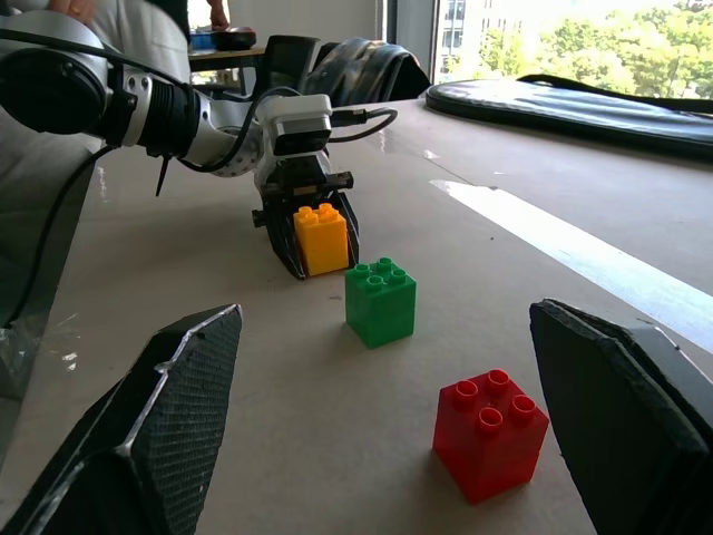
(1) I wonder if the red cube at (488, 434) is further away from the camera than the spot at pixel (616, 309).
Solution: No.
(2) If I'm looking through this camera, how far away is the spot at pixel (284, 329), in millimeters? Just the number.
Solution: 277
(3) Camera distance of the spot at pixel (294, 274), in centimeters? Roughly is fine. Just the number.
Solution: 33
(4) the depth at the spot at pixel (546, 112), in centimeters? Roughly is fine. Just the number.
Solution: 69
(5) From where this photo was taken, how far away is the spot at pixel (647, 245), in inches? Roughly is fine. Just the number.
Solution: 14
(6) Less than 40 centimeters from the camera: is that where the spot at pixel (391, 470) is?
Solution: Yes.
